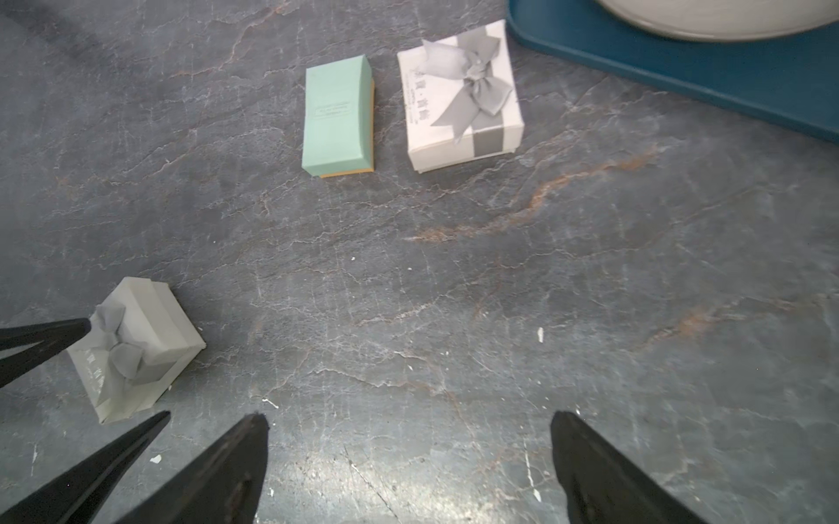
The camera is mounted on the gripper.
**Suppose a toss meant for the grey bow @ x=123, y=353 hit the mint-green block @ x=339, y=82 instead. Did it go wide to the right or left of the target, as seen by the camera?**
Right

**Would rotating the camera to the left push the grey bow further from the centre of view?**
No

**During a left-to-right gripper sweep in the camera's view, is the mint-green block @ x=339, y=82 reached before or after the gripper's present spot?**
Before

